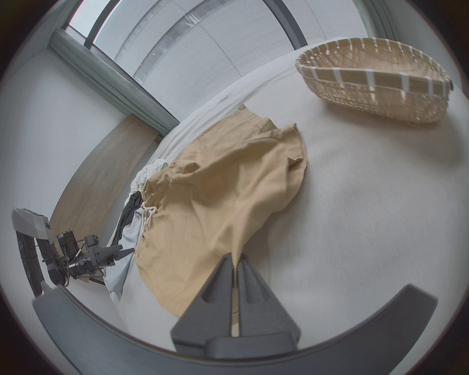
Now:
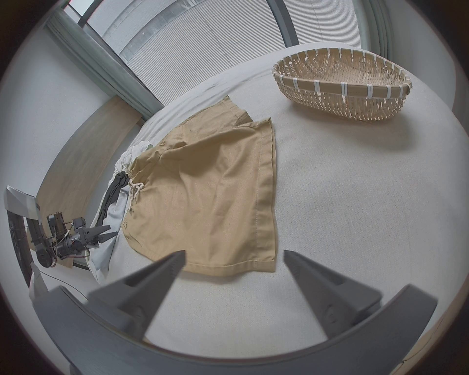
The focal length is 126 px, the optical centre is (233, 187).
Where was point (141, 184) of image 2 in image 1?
[154, 209]
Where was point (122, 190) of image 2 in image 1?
[136, 212]
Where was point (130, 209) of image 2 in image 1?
[143, 235]
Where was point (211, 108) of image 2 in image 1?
[226, 119]
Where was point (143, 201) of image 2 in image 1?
[155, 228]
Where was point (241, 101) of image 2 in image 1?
[260, 109]
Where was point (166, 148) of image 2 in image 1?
[176, 171]
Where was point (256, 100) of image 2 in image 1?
[279, 106]
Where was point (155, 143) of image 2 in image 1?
[169, 161]
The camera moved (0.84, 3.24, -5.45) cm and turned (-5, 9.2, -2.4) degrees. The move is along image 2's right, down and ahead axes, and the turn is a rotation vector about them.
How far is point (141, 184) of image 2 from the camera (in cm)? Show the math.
Match in image 1: (154, 209)
Lens distortion: too large to triangulate
Estimated depth ≈ 33.7 cm
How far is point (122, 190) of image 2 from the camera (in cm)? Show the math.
Match in image 1: (136, 212)
Lens distortion: too large to triangulate
Estimated depth ≈ 39.1 cm
